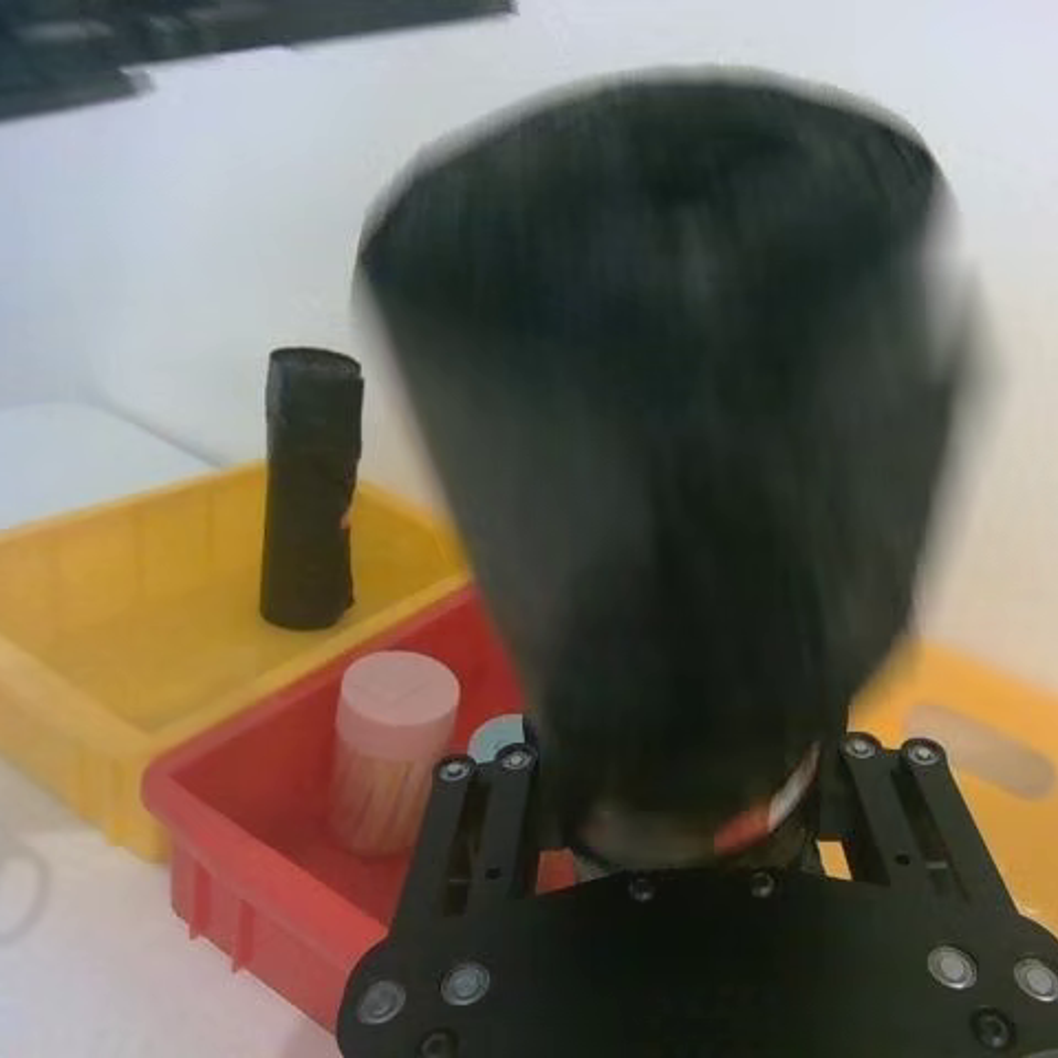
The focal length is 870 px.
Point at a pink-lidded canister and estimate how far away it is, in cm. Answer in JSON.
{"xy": [395, 715], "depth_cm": 35.3}
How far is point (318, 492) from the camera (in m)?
0.471
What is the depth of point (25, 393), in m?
0.786
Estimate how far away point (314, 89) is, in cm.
53.3
